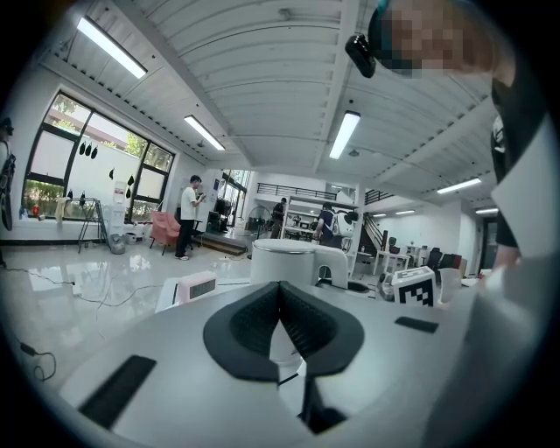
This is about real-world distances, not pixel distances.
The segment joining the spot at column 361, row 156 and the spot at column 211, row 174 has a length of 4.811 m.
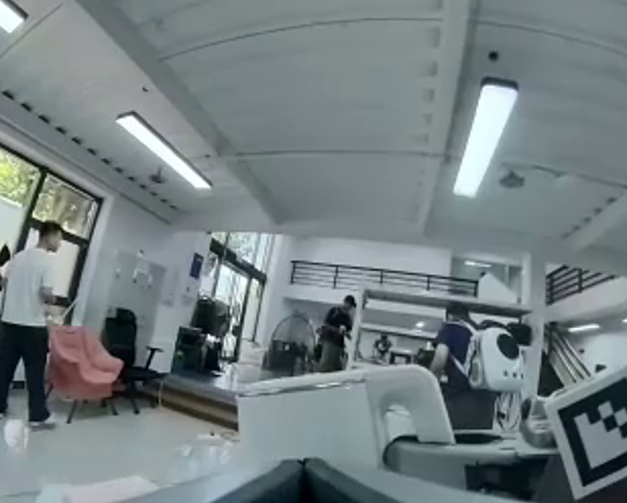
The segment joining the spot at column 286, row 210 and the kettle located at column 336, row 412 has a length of 4.088 m.
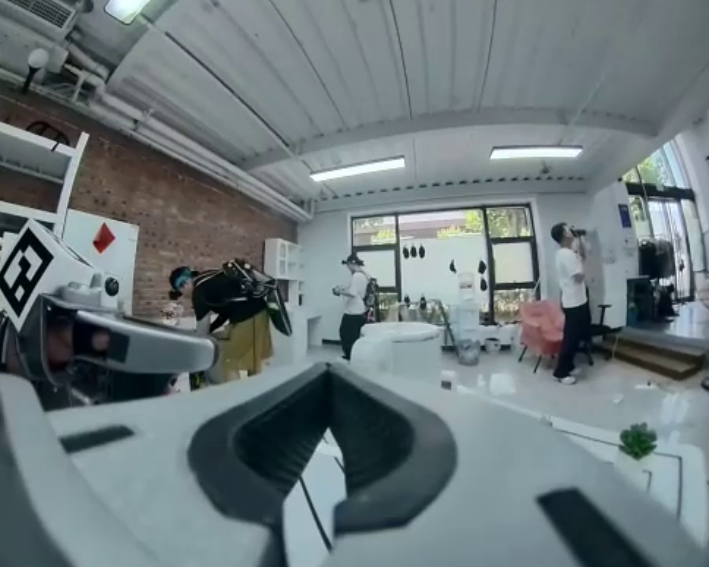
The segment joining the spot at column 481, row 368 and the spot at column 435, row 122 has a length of 3.011 m.
